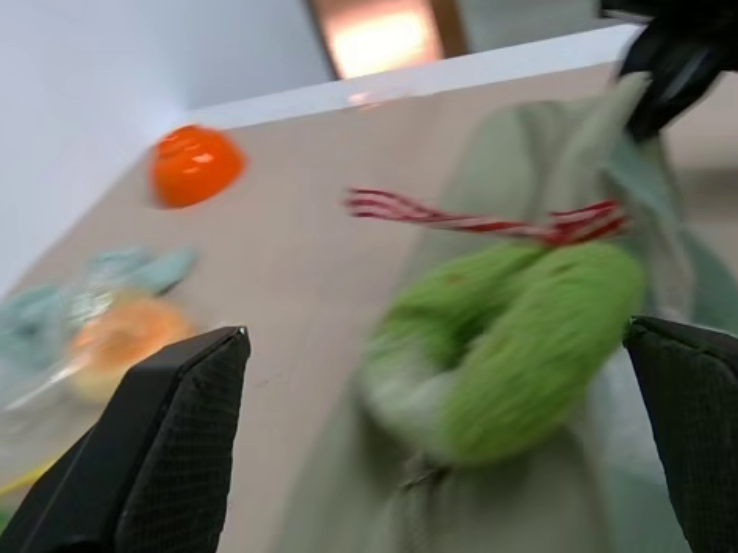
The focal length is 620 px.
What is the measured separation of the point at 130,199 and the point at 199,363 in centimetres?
69.0

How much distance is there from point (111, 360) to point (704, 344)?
0.389m

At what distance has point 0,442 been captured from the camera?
0.412 meters

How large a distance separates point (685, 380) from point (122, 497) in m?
0.070

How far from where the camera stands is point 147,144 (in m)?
0.811

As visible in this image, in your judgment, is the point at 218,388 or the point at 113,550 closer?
the point at 113,550

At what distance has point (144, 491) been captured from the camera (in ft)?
0.201

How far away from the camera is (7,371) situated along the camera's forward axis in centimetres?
44.3

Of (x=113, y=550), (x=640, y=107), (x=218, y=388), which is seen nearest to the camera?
(x=113, y=550)

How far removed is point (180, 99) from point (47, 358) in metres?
0.531

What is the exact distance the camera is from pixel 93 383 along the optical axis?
15.76 inches

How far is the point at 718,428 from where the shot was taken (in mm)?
72

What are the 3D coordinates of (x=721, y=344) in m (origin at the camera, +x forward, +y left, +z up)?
(0.077, -0.045, -0.009)

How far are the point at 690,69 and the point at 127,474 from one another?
10.59 inches

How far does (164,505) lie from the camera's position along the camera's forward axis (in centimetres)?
6.5

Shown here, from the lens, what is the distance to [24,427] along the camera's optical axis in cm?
41.7

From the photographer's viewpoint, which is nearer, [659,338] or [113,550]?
[113,550]

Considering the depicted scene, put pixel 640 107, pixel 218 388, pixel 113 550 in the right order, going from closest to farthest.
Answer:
pixel 113 550 → pixel 218 388 → pixel 640 107

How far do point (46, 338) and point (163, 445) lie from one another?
0.425 meters

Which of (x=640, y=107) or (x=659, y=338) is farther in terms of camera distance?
(x=640, y=107)

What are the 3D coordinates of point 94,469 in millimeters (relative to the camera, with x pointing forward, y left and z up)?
(62, 28, -20)

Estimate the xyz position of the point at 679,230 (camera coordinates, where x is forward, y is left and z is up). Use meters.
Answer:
(0.225, -0.114, 0.017)

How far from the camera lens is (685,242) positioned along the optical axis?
0.740 feet
